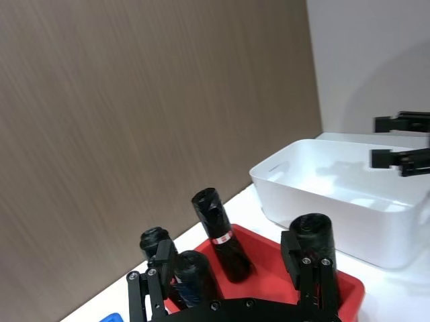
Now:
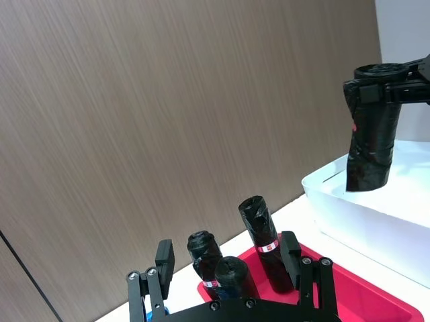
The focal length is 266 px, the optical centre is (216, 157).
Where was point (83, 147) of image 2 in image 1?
[6, 142]
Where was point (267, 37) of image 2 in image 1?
[213, 28]
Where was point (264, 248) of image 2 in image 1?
[219, 240]
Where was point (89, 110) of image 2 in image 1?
[11, 97]
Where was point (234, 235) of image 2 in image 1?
[184, 229]
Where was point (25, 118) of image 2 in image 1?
out of view
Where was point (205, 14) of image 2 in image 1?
out of view
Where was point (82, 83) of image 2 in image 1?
[1, 65]
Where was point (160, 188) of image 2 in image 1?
[103, 186]
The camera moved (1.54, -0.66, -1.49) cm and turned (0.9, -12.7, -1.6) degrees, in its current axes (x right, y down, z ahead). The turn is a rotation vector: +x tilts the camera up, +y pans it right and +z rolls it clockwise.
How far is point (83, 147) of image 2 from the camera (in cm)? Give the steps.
Same point in image 1: (6, 142)
Lens distortion: small
With the camera's turn undone = (6, 142) rotated by (-0.9, 12.7, 1.6) degrees = (89, 144)
Shift in x = 89 - 83 = 6 px, too small to triangulate
Depth ≈ 47.2 cm
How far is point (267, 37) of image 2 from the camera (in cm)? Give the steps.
Same point in image 1: (213, 28)
Lens distortion: small
With the camera's turn undone = (213, 28) rotated by (-0.9, 12.7, 1.6) degrees = (276, 31)
Shift in x = 276 - 267 = 9 px, too small to triangulate
Depth ≈ 61.1 cm
